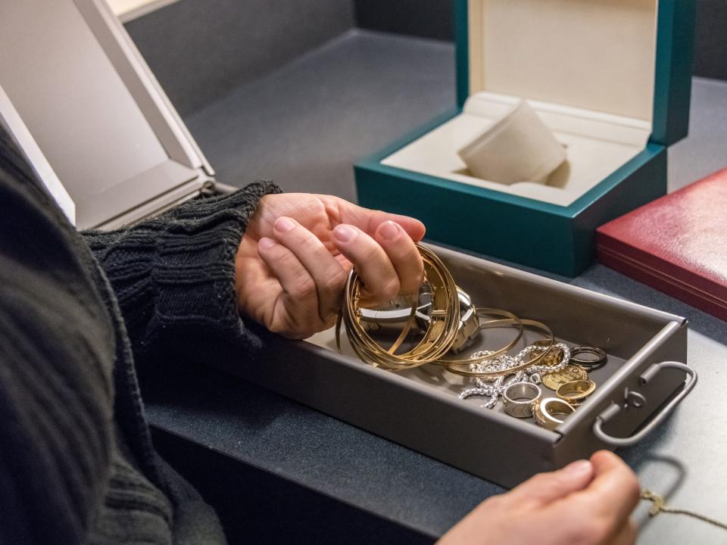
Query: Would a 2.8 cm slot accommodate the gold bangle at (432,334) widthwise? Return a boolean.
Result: False
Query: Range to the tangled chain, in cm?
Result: Roughly 74.2 cm.
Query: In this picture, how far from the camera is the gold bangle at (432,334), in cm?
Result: Roughly 76.2 cm.
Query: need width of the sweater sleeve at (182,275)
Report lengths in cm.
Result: Roughly 11.4 cm.
